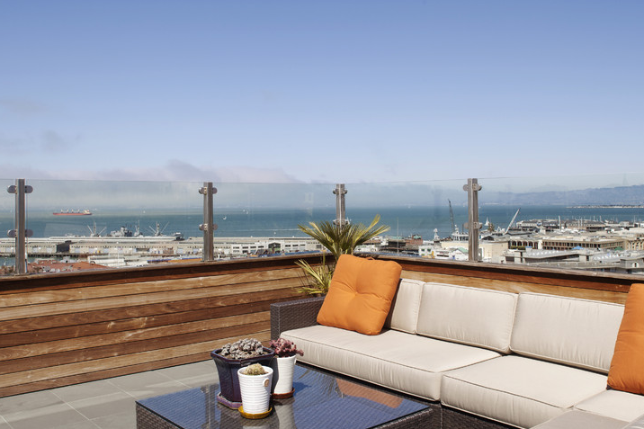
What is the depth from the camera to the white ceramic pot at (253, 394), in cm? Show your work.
Edges: (257, 363), (253, 417)
True size across the view ~ 22.3 cm
Apparent size = sqrt((257 - 253)**2 + (417 - 363)**2) = 54 px
Focal length ~ 580 px
Depth = focal length * true size / apparent size = 580 * 22.3 / 54 = 239.5 cm
